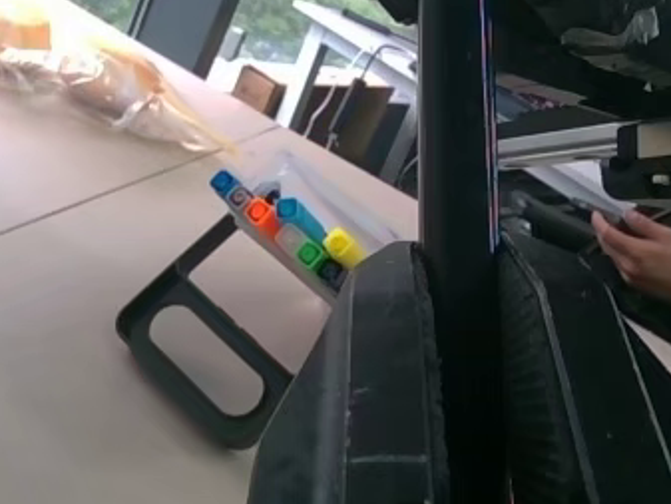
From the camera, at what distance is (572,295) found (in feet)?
0.244

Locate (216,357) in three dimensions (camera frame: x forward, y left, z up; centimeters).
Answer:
(33.8, 5.0, -4.4)

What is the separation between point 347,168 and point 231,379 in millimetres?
356

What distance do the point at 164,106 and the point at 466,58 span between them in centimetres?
46.1

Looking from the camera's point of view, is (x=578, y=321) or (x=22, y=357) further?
(x=22, y=357)

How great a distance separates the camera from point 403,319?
7.6cm

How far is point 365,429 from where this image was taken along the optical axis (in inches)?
2.42

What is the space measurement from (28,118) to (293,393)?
1.472ft

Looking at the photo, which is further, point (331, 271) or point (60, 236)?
point (60, 236)

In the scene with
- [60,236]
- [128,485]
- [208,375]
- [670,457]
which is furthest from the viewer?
[60,236]

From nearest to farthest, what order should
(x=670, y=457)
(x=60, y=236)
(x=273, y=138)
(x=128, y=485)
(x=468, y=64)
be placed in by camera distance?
(x=670, y=457) < (x=468, y=64) < (x=128, y=485) < (x=60, y=236) < (x=273, y=138)

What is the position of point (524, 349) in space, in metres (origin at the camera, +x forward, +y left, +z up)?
(0.074, -0.018, -0.009)

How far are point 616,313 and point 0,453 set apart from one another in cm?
23.1

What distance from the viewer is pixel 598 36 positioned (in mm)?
101

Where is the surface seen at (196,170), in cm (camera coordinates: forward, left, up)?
(51.7, 9.0, 5.3)

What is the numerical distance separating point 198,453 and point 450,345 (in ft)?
0.738

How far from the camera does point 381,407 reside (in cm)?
6.3

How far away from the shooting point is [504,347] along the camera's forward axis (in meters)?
0.082

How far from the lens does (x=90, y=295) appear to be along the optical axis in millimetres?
344

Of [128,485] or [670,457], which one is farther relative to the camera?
[128,485]

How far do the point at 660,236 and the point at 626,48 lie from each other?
2.824 feet

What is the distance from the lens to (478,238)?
0.088 m

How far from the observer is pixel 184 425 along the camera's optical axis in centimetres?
30.1
